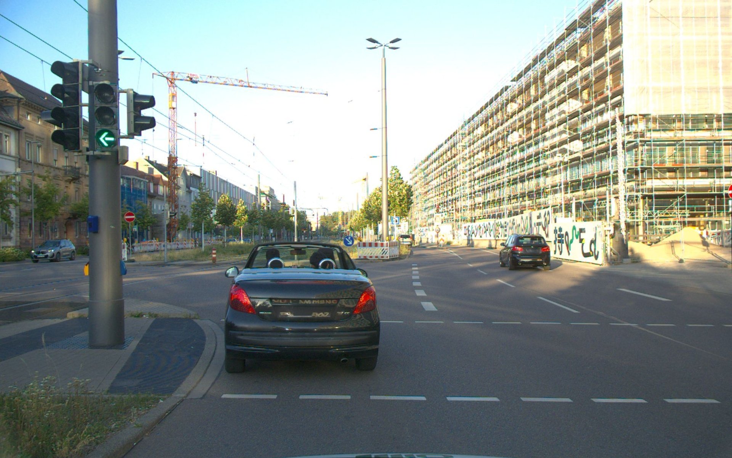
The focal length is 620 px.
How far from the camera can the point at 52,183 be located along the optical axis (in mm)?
58323

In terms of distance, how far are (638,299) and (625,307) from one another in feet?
6.40

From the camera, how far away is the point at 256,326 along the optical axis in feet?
19.9

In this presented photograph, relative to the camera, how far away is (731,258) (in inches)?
1111

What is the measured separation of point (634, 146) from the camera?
1970 inches

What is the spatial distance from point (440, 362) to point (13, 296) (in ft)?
46.0

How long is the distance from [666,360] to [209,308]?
8787 millimetres

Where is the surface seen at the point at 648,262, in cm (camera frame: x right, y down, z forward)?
(1346, 174, 2999)

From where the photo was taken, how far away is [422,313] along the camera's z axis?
12.3 meters

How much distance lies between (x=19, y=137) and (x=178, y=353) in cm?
6252

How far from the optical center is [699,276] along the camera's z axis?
2213 centimetres

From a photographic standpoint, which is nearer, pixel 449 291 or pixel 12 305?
pixel 12 305

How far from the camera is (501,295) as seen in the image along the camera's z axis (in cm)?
1575

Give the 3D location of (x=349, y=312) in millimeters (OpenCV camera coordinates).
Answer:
(-228, 835, 6240)

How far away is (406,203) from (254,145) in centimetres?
1070

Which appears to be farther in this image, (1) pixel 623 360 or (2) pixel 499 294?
(2) pixel 499 294

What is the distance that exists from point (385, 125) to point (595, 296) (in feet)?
74.1

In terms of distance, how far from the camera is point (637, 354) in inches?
318

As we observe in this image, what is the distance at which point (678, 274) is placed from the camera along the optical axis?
77.6 feet

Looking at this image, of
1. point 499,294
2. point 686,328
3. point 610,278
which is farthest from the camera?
point 610,278

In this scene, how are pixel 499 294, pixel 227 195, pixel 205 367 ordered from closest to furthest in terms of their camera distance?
1. pixel 205 367
2. pixel 499 294
3. pixel 227 195

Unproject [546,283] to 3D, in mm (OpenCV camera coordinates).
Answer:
(5670, 1804, 20039)

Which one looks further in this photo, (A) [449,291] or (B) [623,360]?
(A) [449,291]
